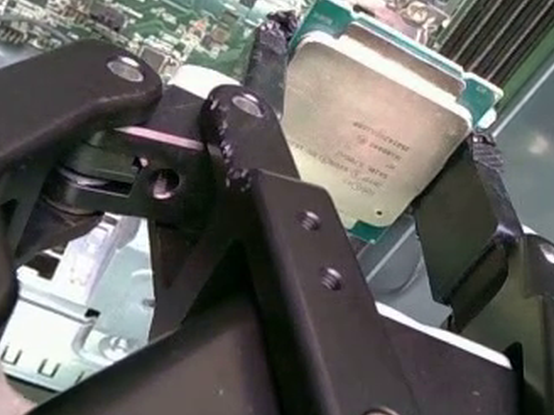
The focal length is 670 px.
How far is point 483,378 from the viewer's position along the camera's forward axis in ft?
0.293

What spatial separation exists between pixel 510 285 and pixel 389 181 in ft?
0.149

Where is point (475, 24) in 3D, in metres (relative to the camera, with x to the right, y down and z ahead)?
(0.091, -0.084, 0.296)

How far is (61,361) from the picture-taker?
13.40 inches

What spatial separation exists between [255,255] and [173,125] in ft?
0.112

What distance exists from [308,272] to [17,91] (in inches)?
1.77

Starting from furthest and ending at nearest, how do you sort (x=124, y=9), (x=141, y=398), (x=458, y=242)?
(x=124, y=9)
(x=458, y=242)
(x=141, y=398)

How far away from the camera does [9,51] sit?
33.7 centimetres

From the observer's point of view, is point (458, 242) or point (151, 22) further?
point (151, 22)

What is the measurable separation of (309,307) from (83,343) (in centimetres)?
27.9

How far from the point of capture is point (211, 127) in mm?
106

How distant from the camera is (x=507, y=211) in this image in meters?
0.133

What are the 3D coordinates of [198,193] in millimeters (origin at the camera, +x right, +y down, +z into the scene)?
(-13, -2, 109)

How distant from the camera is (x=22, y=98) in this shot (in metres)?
0.088

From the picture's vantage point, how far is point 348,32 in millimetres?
139

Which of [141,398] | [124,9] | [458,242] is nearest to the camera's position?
[141,398]

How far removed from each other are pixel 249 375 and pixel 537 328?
0.158ft

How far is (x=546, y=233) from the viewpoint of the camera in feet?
0.858

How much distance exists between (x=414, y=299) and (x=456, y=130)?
0.208 m

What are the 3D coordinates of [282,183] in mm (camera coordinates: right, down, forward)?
(1, -3, 92)

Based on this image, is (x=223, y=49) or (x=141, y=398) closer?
(x=141, y=398)

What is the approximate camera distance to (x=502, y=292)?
0.383ft
